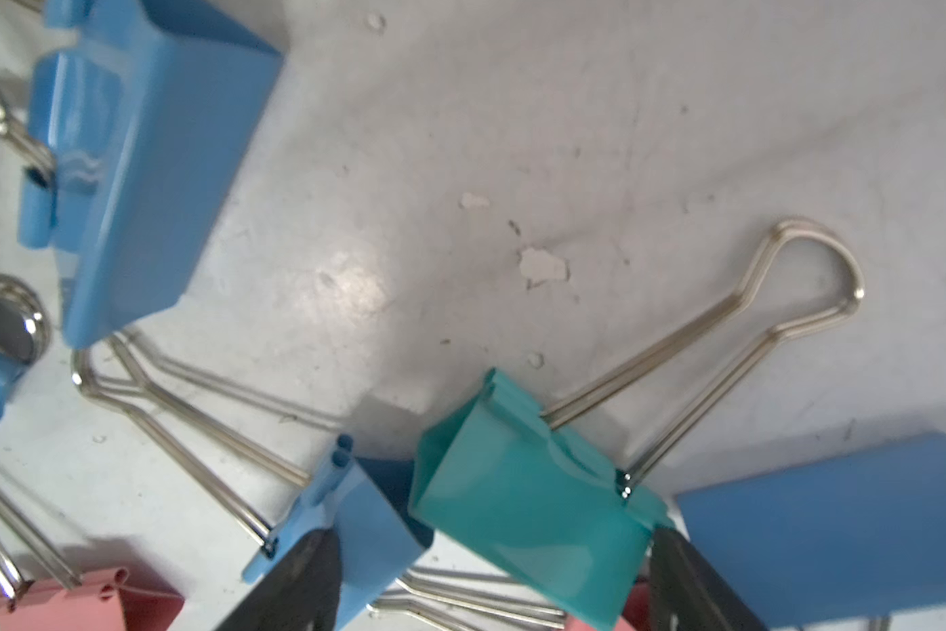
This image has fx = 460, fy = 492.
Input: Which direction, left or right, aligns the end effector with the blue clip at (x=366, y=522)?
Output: left
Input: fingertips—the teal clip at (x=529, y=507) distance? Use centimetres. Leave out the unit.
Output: 1.7
